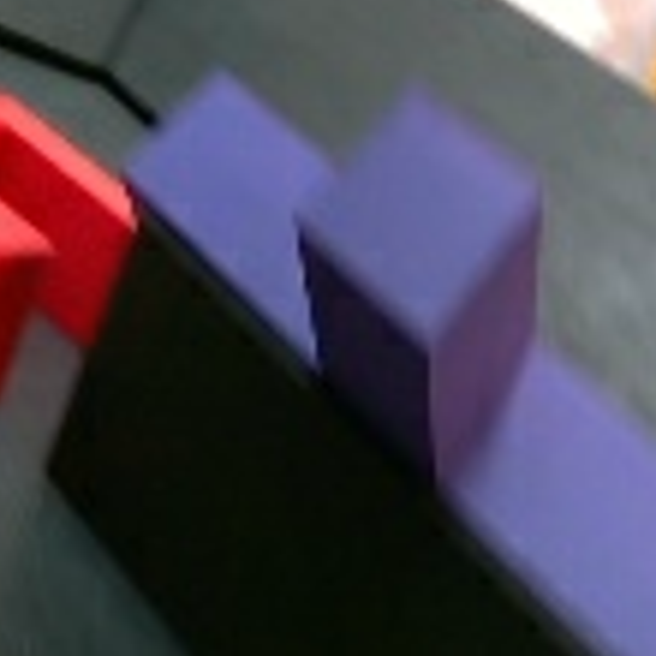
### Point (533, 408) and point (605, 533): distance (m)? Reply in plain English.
About 0.023 m.

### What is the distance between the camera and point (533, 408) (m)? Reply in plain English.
0.173 m or so.

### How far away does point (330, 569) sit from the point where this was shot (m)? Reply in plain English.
Estimated at 0.175 m.

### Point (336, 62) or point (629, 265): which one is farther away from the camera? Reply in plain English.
Point (336, 62) is deeper.

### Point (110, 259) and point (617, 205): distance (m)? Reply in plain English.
Around 0.284 m, point to point.

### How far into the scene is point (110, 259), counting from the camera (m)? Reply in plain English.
The camera is 0.269 m from point (110, 259).

